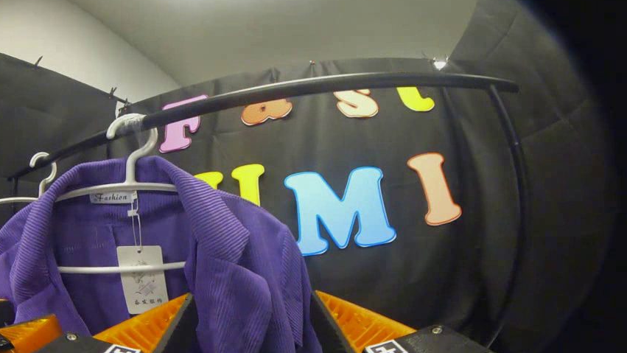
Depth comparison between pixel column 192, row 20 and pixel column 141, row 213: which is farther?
My answer is pixel column 192, row 20.

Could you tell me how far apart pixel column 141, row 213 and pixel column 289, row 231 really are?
Close to 17.4 cm.

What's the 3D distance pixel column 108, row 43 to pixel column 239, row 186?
Estimated: 206.8 cm.

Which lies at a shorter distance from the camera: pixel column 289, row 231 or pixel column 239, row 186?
Going with pixel column 289, row 231.

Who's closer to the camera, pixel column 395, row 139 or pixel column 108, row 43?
Pretty sure it's pixel column 395, row 139.

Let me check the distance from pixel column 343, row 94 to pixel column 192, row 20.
I get 167.5 cm.

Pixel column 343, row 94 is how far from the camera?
Roughly 98.2 cm from the viewpoint.

